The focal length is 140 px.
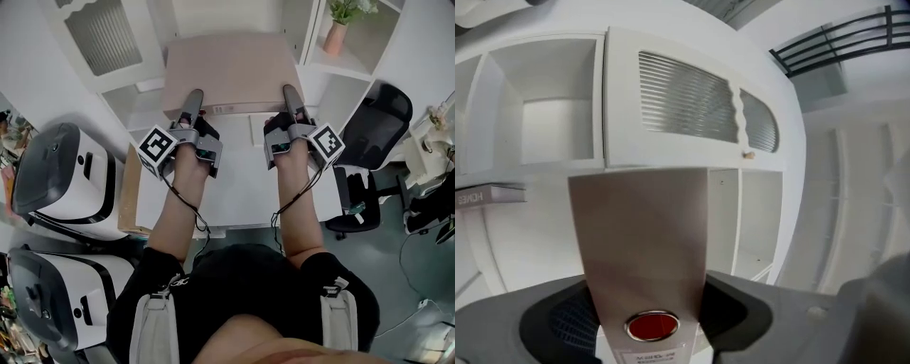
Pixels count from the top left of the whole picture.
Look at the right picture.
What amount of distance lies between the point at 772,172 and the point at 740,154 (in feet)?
1.049

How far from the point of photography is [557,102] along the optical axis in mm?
328

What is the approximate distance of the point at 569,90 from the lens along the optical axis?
1.026 feet

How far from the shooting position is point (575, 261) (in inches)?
13.40

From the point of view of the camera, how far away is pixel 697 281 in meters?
0.066

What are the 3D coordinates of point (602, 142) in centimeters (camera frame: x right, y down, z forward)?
(-12.2, -6.6, 20.1)

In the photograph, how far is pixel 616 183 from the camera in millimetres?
55

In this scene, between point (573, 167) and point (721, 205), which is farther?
point (721, 205)

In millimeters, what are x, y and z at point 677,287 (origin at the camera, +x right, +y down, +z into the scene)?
(-1, 54, 62)

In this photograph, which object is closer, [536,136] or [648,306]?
[648,306]

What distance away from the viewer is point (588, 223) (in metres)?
0.051

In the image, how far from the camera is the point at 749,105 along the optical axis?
0.421 meters

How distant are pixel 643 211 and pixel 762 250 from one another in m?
0.738

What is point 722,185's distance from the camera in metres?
0.425

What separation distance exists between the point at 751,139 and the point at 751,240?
19.37 inches

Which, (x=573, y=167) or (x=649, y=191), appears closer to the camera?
(x=649, y=191)

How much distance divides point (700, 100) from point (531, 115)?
19.58 inches
